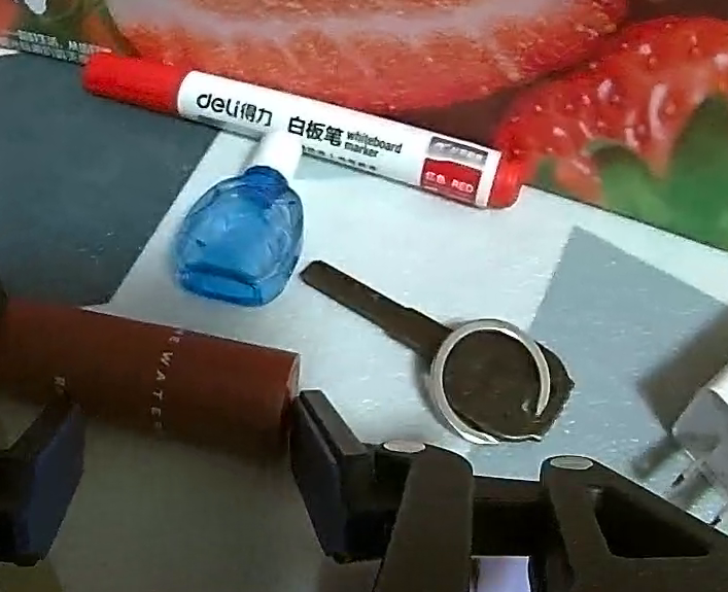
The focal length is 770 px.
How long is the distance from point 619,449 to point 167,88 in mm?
168

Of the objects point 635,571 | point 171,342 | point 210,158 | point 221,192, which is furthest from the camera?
point 210,158

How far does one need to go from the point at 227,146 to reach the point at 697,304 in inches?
5.82

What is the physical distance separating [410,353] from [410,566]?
0.117m

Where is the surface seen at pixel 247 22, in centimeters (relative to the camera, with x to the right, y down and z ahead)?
(-3.2, -8.0, 21.4)

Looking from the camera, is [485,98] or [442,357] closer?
[442,357]

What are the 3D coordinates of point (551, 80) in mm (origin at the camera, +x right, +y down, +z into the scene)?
(51, -55, 195)

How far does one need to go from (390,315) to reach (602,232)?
0.072 m

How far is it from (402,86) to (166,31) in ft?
0.254

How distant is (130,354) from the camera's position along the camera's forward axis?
5.58 inches

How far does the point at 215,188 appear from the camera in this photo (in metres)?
0.203

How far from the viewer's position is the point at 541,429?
17.5cm

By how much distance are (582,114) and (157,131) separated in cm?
13.0

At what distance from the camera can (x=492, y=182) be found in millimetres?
210

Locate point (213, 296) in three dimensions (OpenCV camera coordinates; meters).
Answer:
(-0.038, 0.000, 0.192)

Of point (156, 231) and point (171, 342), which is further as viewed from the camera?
point (156, 231)

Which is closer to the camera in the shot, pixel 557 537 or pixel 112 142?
pixel 557 537

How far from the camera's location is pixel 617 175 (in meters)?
0.210

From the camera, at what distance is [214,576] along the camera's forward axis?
0.495 ft

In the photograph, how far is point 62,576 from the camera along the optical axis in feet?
0.482

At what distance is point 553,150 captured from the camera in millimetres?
212

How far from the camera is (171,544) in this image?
0.506ft

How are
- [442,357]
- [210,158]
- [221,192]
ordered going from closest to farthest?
[442,357], [221,192], [210,158]
